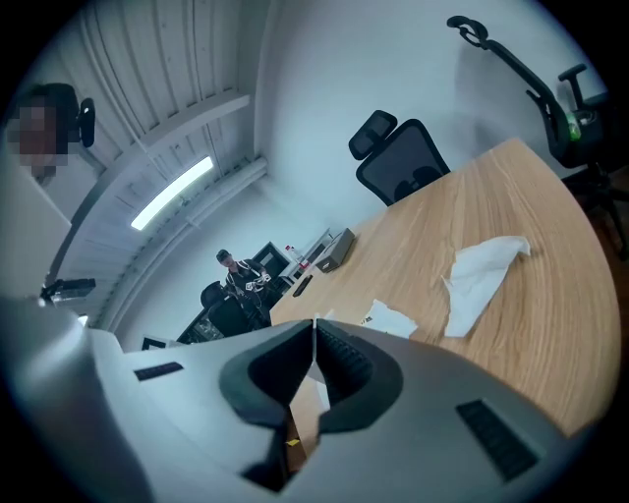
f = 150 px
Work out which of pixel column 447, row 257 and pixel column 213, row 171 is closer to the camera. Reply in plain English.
Of pixel column 447, row 257 and pixel column 213, row 171, nearest the camera position is pixel column 447, row 257.
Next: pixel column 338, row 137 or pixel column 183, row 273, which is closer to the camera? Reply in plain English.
Of the two, pixel column 338, row 137 and pixel column 183, row 273, the one nearest the camera is pixel column 338, row 137.
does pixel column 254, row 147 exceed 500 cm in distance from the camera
No.
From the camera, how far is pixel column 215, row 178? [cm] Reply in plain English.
From where the picture was taken, pixel column 215, row 178 is about 246 cm away.
